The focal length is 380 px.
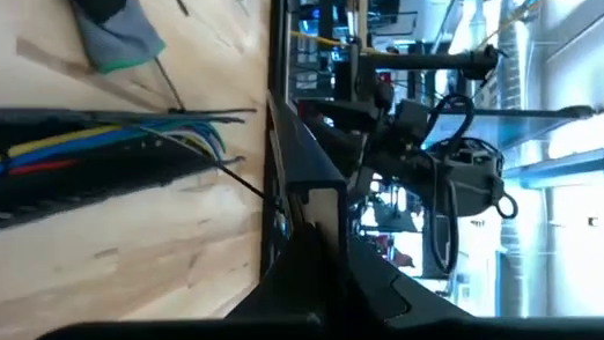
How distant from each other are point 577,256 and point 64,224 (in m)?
4.296

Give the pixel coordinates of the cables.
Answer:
(57, 148)

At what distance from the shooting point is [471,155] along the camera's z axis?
45.5cm

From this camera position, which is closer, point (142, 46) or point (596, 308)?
point (142, 46)

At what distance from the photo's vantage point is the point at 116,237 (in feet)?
0.943

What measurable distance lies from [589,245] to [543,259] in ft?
1.580

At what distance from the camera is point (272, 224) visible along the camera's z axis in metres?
0.702

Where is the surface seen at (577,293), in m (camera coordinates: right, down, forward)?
(2.517, 1.126, 3.439)

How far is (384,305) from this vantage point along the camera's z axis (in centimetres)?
6.1

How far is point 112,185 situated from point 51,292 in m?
0.083

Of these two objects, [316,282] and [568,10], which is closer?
[316,282]

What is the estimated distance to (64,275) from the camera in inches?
9.27

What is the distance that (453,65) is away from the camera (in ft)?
3.660

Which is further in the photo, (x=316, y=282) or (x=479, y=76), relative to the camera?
(x=479, y=76)

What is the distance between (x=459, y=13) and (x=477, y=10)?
0.199m

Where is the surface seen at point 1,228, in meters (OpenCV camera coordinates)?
(-0.160, 0.031, 0.192)

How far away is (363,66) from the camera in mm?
1115

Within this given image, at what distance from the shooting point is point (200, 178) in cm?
43.8
